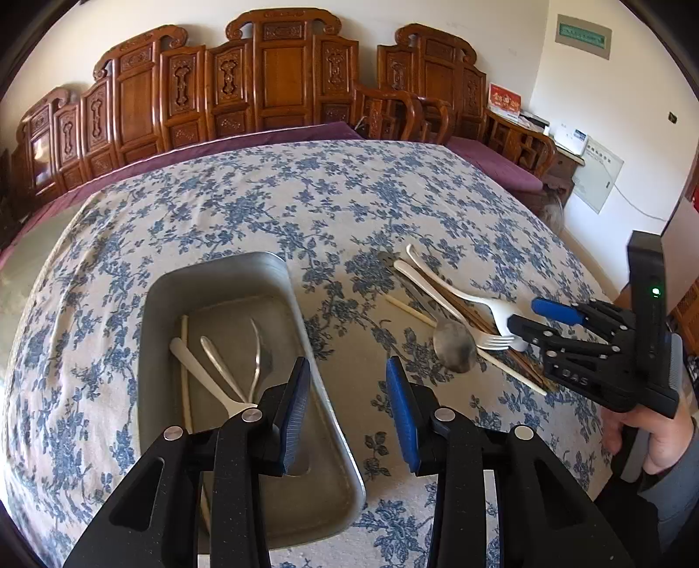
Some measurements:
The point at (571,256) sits 37.2 centimeters from the camera.
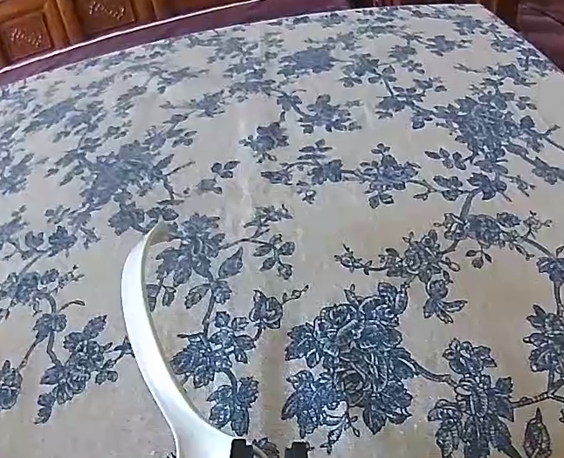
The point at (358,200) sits 26.7 centimeters from the camera.
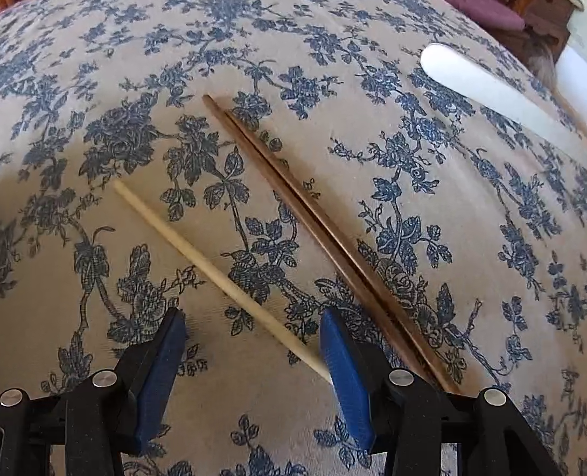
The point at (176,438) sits 10.2 centimeters from the camera.
